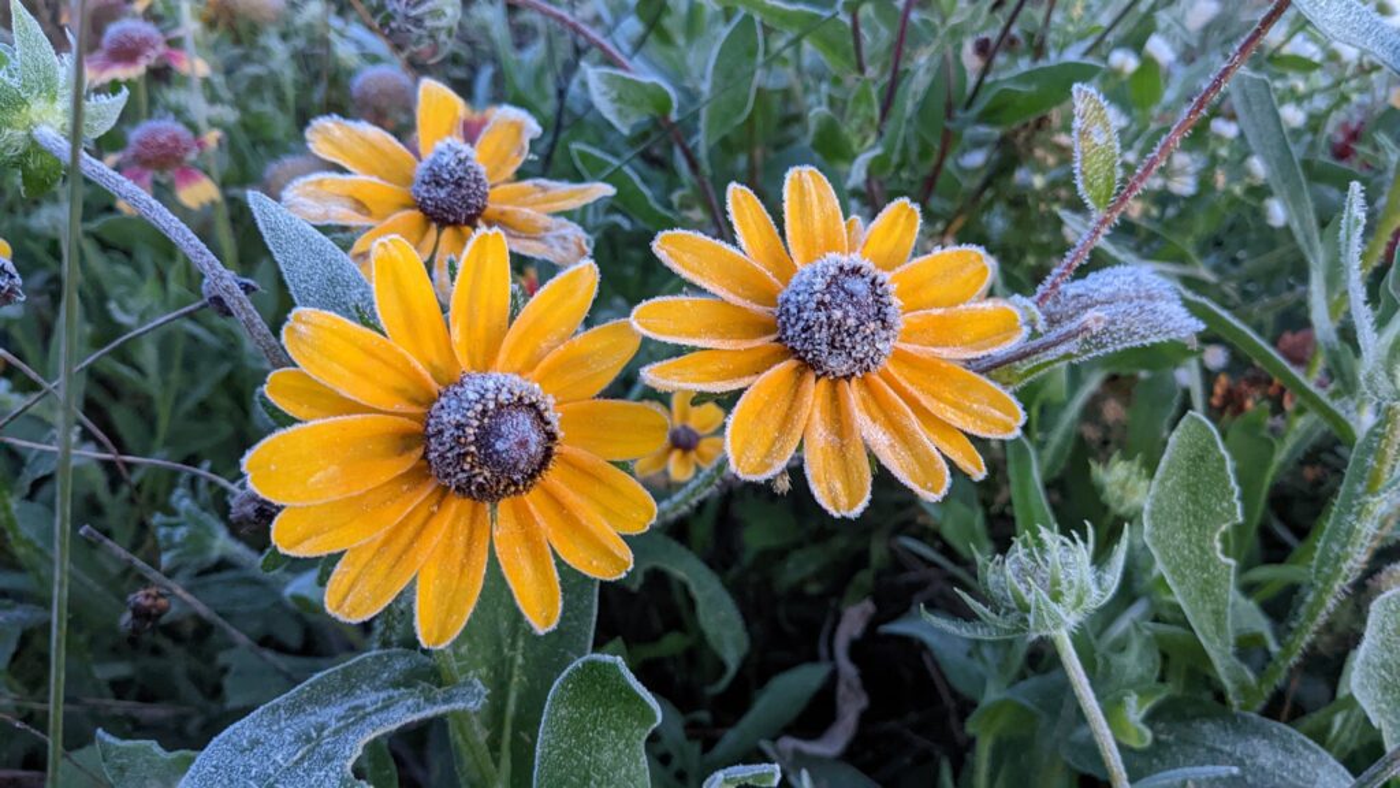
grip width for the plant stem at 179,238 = 0.4cm
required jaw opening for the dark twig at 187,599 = 0.2cm
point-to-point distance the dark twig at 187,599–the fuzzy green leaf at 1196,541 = 20.8cm
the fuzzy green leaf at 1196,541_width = 2.1cm
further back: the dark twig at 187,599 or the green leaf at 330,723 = the dark twig
